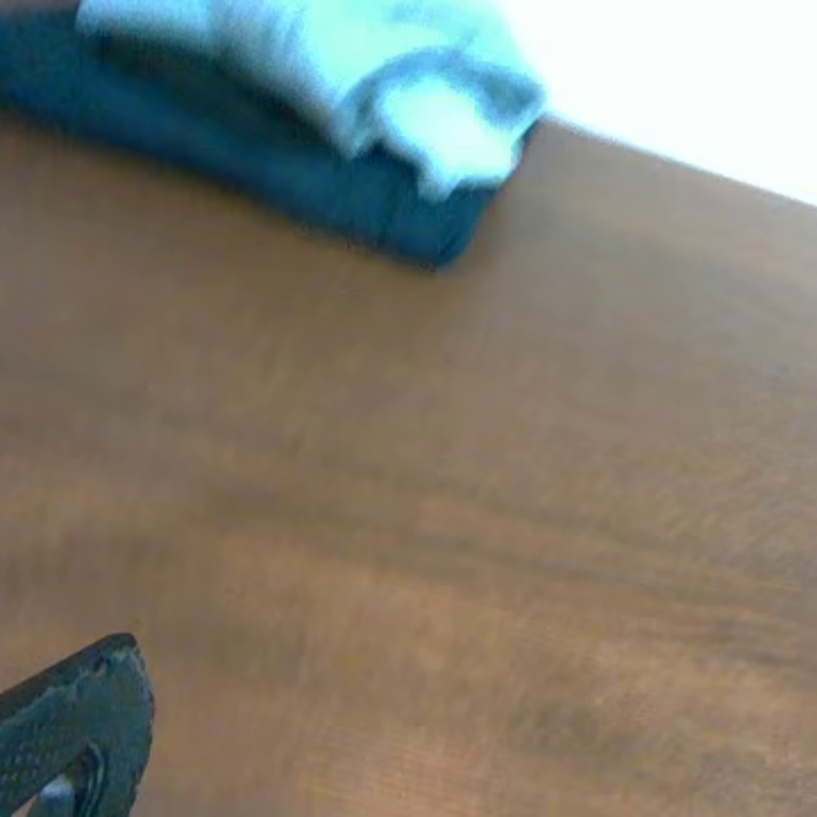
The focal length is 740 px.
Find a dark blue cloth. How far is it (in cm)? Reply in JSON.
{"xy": [125, 94], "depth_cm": 34.1}
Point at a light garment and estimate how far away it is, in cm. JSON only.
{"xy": [402, 71], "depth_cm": 32.7}
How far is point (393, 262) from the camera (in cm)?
36.3
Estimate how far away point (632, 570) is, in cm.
26.3
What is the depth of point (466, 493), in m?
0.27
